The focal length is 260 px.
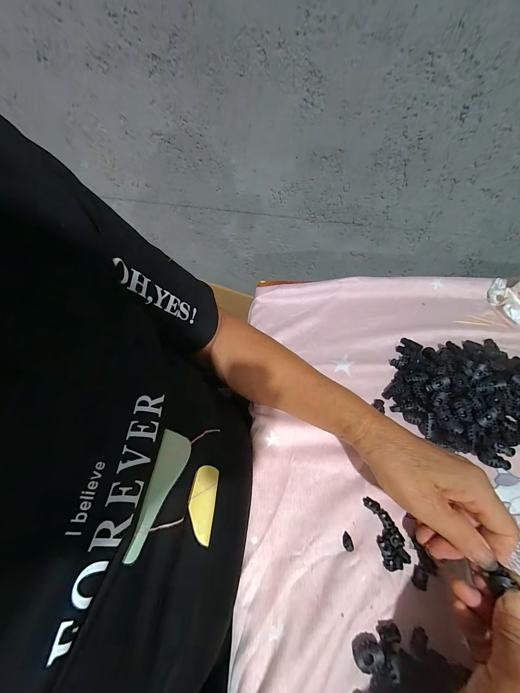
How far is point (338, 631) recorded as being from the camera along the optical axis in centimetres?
21.3

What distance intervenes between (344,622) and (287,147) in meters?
0.791

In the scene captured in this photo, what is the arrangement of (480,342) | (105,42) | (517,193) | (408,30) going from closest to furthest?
(480,342) → (408,30) → (105,42) → (517,193)

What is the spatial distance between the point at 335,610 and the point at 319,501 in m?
0.080

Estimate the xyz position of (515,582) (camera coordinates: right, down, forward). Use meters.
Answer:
(0.184, 0.170, 0.187)

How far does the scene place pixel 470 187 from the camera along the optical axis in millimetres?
614

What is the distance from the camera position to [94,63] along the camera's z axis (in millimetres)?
534

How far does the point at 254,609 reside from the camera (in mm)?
222

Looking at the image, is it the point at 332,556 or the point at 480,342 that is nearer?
the point at 332,556

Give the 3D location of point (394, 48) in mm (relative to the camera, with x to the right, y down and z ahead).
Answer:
(256, -569, 494)

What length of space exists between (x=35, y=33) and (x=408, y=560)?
1052 mm

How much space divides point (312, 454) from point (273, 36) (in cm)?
71.7

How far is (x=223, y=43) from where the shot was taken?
1.614 ft

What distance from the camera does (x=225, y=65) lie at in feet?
1.682

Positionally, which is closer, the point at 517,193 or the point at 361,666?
the point at 361,666

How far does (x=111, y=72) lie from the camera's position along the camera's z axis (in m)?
0.542

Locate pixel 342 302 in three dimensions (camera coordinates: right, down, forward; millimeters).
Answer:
(143, -76, 449)

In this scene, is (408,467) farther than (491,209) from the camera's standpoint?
No

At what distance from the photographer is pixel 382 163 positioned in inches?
23.73

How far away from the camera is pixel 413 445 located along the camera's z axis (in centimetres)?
22.1

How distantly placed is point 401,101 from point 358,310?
46.0cm

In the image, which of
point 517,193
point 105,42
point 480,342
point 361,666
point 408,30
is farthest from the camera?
point 517,193

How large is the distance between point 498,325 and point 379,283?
199 millimetres
